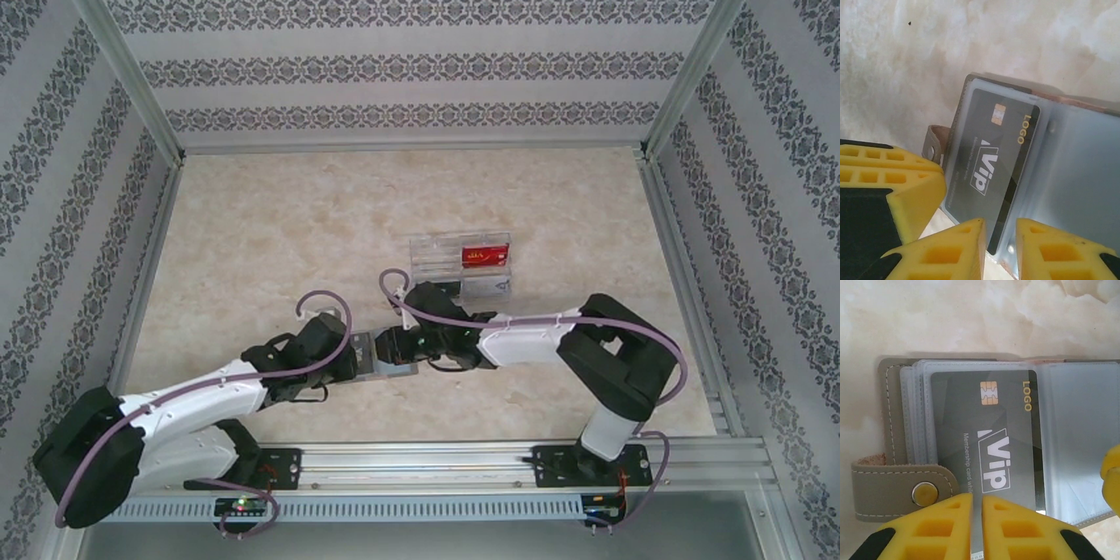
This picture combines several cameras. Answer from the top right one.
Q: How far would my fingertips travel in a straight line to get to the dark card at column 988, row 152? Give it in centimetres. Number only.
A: 4.9
